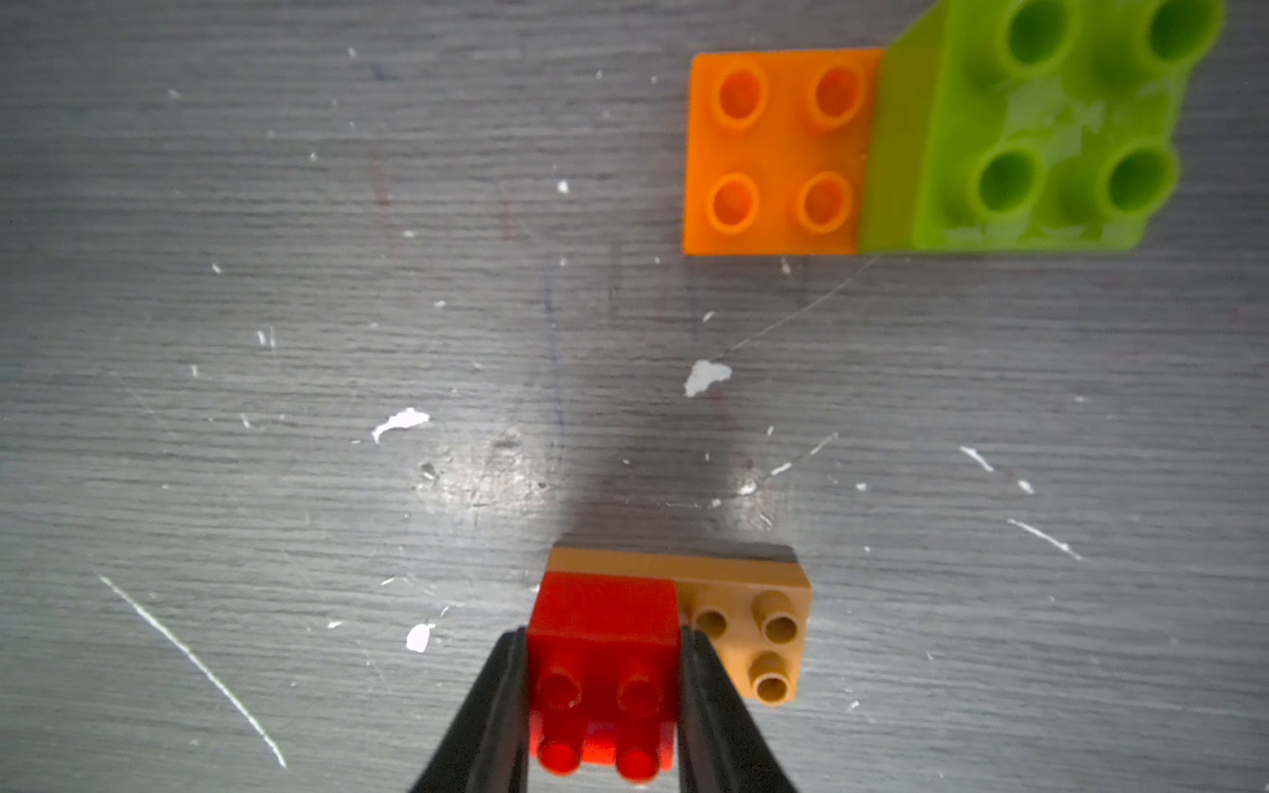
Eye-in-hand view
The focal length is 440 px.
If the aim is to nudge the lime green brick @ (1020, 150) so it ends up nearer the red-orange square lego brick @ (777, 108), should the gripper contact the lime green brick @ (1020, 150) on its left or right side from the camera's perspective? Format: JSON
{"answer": "right"}

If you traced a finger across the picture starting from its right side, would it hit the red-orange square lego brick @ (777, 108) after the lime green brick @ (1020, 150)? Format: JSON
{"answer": "yes"}

